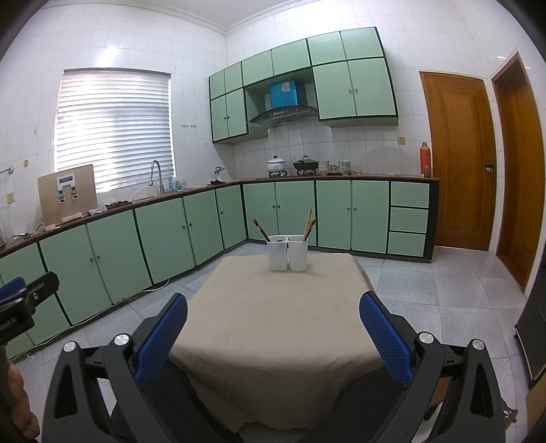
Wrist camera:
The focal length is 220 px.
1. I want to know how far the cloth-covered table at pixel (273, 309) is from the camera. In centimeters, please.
I'd estimate 57.6 centimeters.
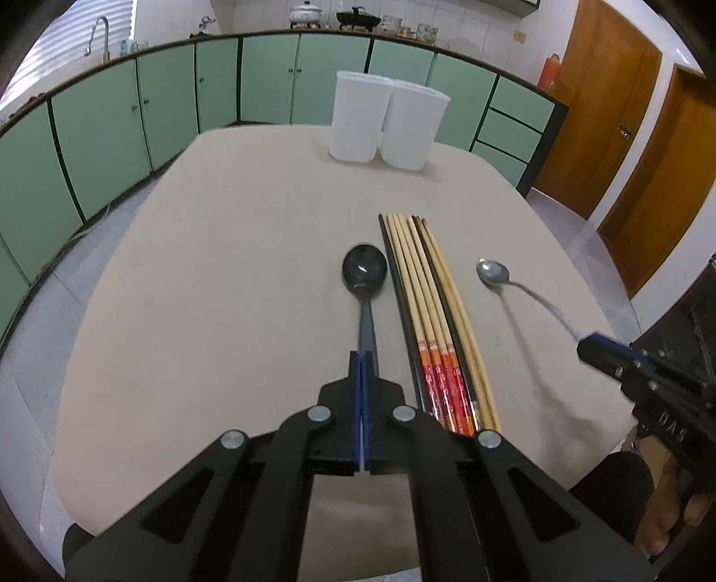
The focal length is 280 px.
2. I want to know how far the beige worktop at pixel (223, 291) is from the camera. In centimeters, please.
I'd estimate 19.0 centimeters.
